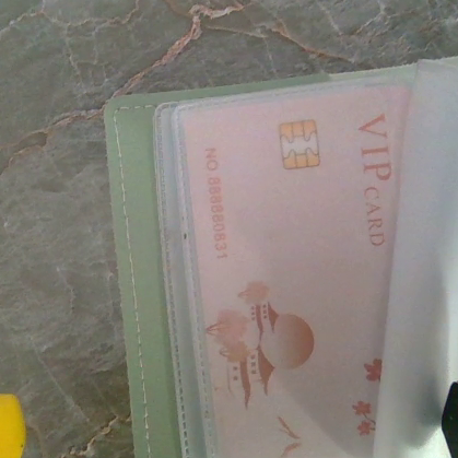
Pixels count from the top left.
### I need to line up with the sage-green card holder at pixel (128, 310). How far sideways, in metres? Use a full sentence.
Measured left/right from the fingertips, the sage-green card holder at pixel (128, 310) sits 0.026 metres left.

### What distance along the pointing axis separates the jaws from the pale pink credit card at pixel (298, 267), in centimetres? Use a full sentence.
Only counting the approach direction, the pale pink credit card at pixel (298, 267) is forward of the fingertip plane by 1.9 centimetres.

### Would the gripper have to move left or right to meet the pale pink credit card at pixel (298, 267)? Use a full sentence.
In the photo, the pale pink credit card at pixel (298, 267) is found to the right of the gripper.

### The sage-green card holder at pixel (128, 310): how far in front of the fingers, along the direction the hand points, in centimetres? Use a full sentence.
In the pointing direction, the distance still to close between the jaws and the sage-green card holder at pixel (128, 310) is 2.1 centimetres.

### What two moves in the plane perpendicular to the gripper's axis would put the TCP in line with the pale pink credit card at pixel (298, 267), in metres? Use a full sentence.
In the gripper frame, pointing the fingers straight at the pale pink credit card at pixel (298, 267) calls for a shift of 0.015 metres right and 0.024 metres up.

